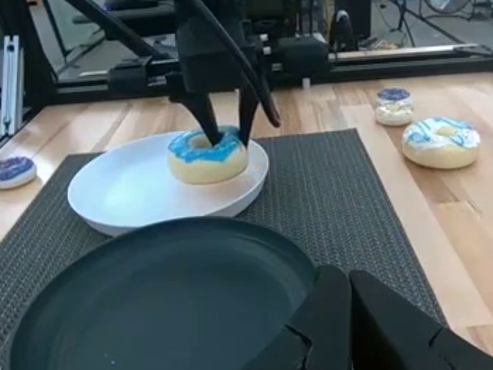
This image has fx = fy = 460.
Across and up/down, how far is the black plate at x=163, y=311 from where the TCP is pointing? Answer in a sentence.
The lateral and vertical move bringing the gripper in line with the black plate is 10.9 cm left and 12.3 cm down.
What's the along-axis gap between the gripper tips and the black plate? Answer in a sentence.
The approach-axis offset between the TCP and the black plate is 17.6 cm.
